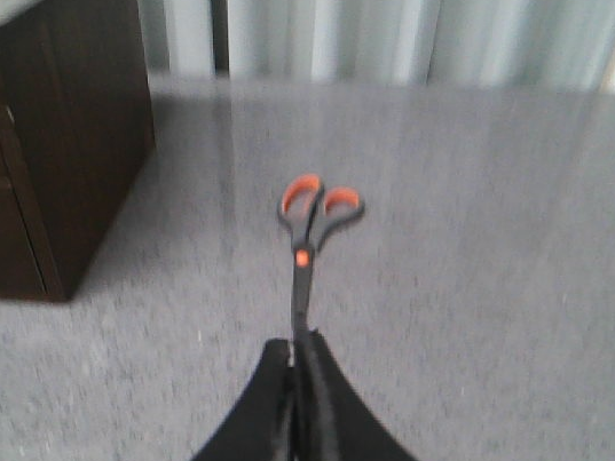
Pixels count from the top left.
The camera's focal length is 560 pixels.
Operator: Which of these is closer to the viewer: the spot at 554,209 or the spot at 18,0?
Robot: the spot at 18,0
Operator: What distance separates the spot at 142,320 from the camera?
Robot: around 40.8 cm
Operator: Camera-wise, the spot at 386,300 or the spot at 472,451, which is closer?
Robot: the spot at 472,451
Operator: distance from the spot at 386,300 to the spot at 352,271?
Robot: around 4.0 cm
Operator: Give me the depth of the spot at 20,428.
Robot: around 33.6 cm
Operator: What's the depth of the spot at 352,271 in this frame?
Robot: around 46.3 cm
Operator: Between the spot at 554,209 and the spot at 20,428, what's the distance?
Robot: around 48.1 cm
Operator: How much distance lies between the spot at 18,0 and the spot at 142,320, point to point?
Robot: around 22.1 cm
